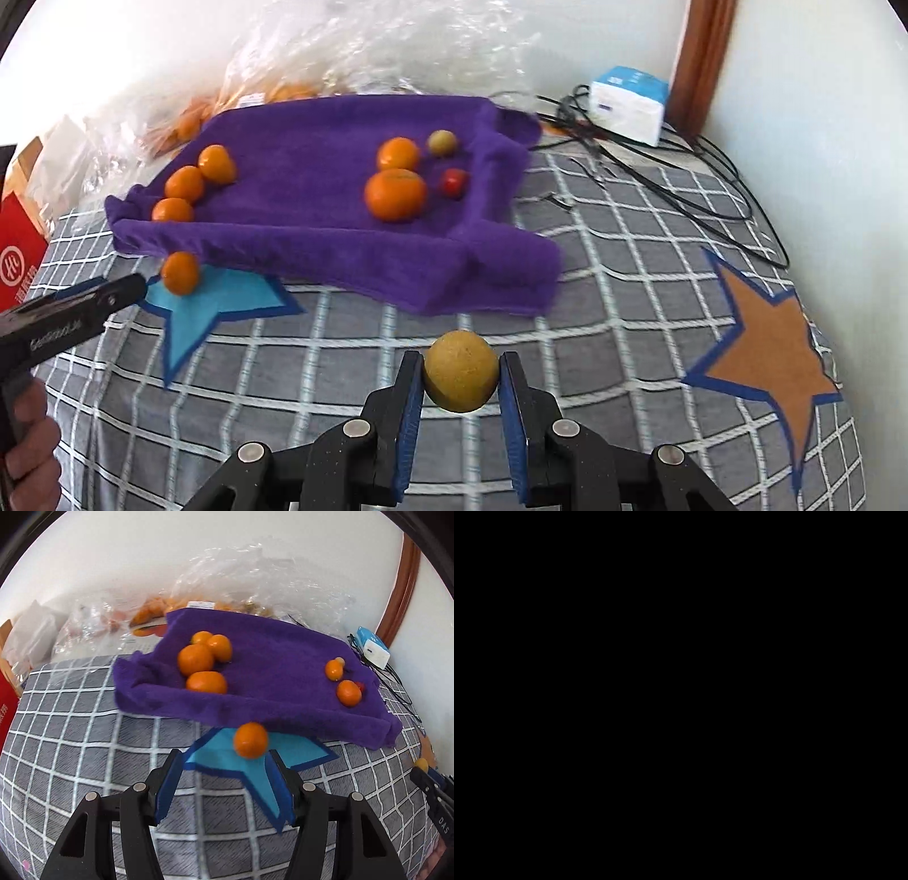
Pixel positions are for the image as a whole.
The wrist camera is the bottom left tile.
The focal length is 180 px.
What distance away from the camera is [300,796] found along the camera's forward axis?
0.070 m

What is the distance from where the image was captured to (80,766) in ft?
0.405

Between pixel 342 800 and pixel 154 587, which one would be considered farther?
pixel 154 587

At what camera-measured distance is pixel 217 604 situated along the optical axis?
0.989 feet

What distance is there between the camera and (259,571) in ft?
0.967

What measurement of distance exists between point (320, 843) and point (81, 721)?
23.2 centimetres

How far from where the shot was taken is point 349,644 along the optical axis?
1.220ft

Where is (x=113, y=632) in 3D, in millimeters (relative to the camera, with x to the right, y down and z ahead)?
(-180, -123, 223)

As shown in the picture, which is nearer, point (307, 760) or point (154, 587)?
point (307, 760)

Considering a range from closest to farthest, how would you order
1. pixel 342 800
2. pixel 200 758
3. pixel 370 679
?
pixel 342 800 → pixel 200 758 → pixel 370 679

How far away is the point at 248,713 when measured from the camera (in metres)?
0.156

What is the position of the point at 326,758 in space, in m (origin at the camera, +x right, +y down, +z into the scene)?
(0.114, 0.055, 0.164)

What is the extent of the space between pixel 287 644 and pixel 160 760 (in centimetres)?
27.7

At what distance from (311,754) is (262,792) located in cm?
7.1

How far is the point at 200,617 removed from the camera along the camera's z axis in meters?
0.267

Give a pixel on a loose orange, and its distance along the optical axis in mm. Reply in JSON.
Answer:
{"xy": [250, 740], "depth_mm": 144}

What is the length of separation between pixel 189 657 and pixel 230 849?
0.624ft

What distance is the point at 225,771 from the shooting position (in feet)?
0.487
